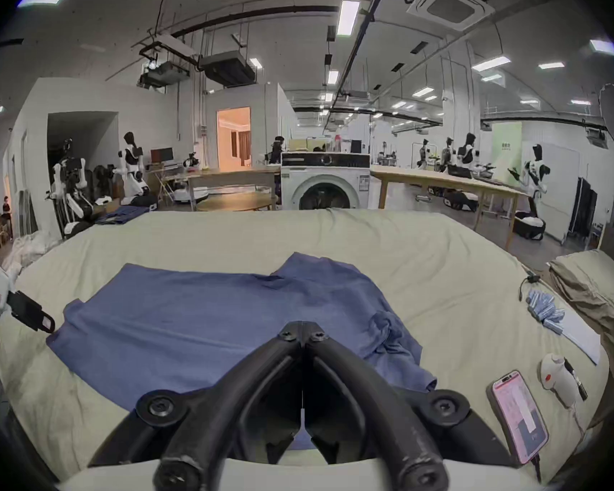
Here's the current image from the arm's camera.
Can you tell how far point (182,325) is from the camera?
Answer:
Its depth is about 29 centimeters.
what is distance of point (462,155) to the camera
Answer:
It's roughly 302 centimeters from the lens.
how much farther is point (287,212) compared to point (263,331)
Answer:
Point (287,212) is farther by 63 centimeters.
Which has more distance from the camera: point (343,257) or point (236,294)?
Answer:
It's point (343,257).
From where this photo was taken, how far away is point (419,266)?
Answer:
Approximately 48 centimeters.
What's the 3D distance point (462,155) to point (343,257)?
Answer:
roughly 427 centimeters
